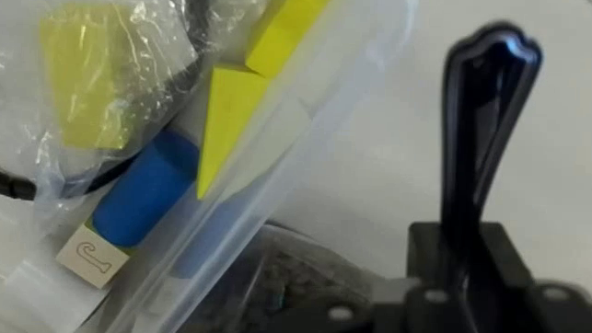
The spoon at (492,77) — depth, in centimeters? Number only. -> 14.1
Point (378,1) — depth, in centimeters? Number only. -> 30.6
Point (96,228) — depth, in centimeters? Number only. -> 35.7
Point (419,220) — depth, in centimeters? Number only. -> 36.3
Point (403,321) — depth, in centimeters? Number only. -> 12.3
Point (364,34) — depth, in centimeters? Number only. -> 31.5
